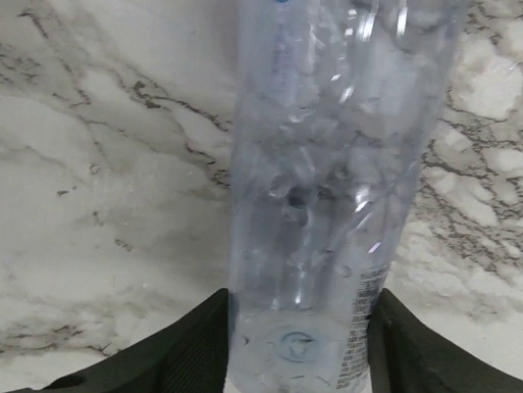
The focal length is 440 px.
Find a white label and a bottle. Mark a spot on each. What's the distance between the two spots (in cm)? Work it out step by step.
White label: at (354, 364), depth: about 14.0 cm
Bottle: at (345, 52), depth: about 13.5 cm
Offset in the image plane: about 9.7 cm
Depth offset = 14.0 - 13.5 = 0.5 cm
Distance = sqrt(offset in the image plane^2 + depth offset^2) = sqrt(9.7^2 + 0.5^2) = 9.7 cm
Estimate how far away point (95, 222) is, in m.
0.153
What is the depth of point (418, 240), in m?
0.180
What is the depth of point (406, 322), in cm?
10.9
